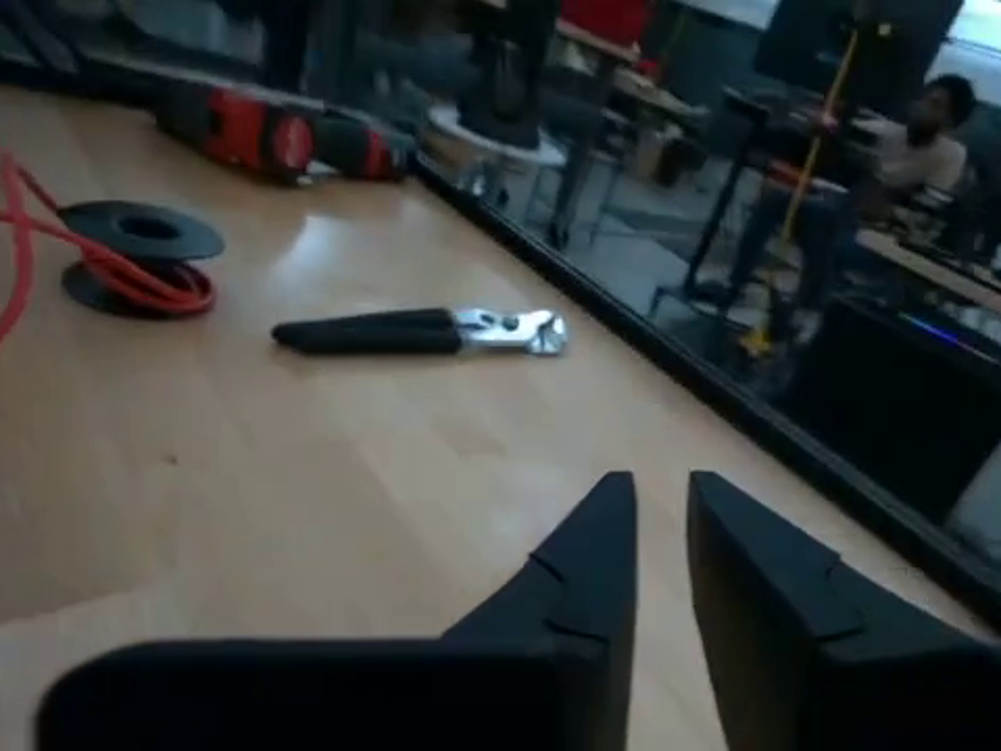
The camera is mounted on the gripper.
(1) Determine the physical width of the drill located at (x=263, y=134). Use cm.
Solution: 6
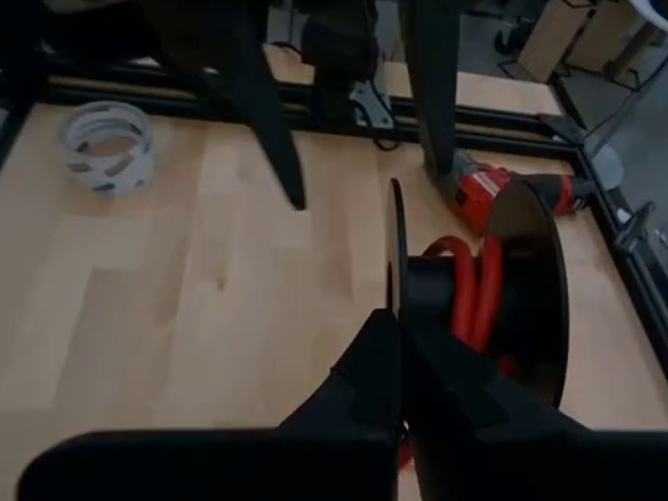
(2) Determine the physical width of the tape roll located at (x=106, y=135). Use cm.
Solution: 9
